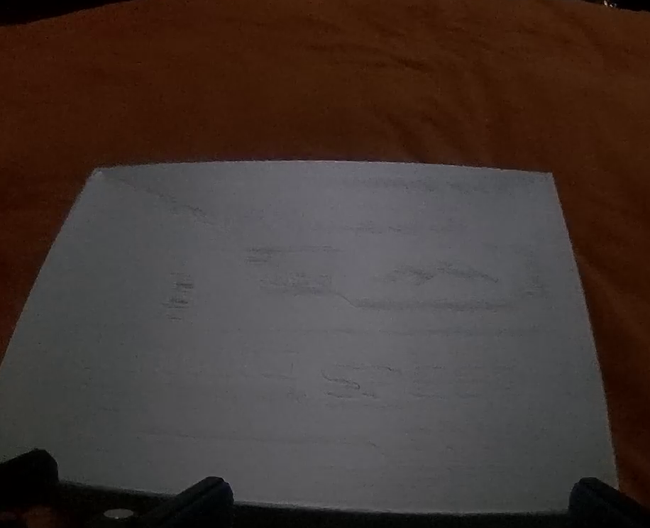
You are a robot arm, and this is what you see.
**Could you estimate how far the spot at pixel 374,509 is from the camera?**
The spot at pixel 374,509 sits about 12.8 centimetres away.

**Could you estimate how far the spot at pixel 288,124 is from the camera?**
The spot at pixel 288,124 sits about 38.8 centimetres away.

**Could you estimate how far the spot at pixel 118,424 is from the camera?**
The spot at pixel 118,424 sits about 15.1 centimetres away.

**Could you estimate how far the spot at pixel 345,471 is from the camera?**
The spot at pixel 345,471 sits about 13.6 centimetres away.

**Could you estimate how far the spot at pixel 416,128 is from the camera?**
The spot at pixel 416,128 sits about 37.3 centimetres away.

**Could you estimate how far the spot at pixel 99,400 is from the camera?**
The spot at pixel 99,400 sits about 15.8 centimetres away.

